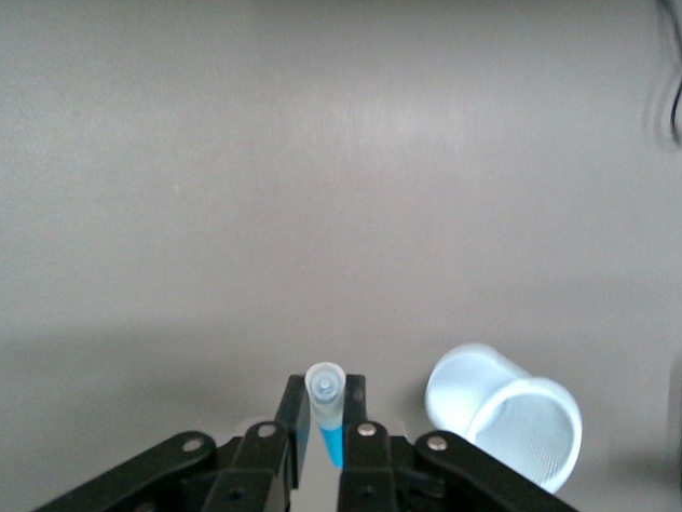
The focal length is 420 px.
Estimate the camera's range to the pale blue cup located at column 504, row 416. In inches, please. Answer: 15.1 inches.
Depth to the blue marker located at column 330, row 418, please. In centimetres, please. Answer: 15.3 centimetres.
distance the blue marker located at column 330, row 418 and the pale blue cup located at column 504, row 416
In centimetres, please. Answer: 29.3 centimetres.
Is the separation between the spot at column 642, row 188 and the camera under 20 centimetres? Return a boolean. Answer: False
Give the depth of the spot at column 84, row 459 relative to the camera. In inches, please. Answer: 13.5 inches.
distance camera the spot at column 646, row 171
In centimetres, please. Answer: 39.5 centimetres.
